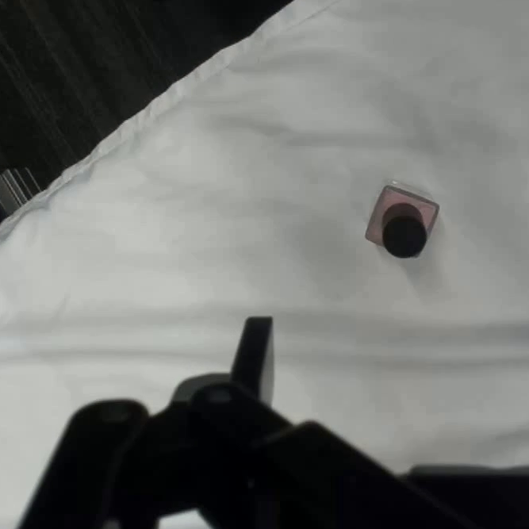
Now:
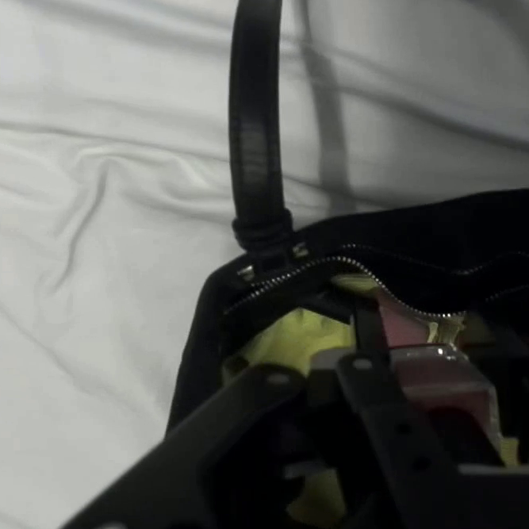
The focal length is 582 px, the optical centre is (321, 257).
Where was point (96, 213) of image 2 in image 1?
out of view
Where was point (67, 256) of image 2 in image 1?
out of view
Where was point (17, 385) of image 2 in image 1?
out of view
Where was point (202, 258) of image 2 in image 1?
out of view
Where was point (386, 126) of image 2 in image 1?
out of view
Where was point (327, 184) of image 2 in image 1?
out of view
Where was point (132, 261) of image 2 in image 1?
out of view
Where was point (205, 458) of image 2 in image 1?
on the gripper
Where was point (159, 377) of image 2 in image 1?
out of view
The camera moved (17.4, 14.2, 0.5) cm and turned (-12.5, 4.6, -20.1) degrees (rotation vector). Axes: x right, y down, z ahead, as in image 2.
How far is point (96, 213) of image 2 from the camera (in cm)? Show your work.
In image 1: out of view, so can't triangulate
Estimated depth ~ 36.1 cm
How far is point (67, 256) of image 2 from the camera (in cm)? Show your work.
In image 1: out of view, so can't triangulate
Estimated depth ~ 37.3 cm
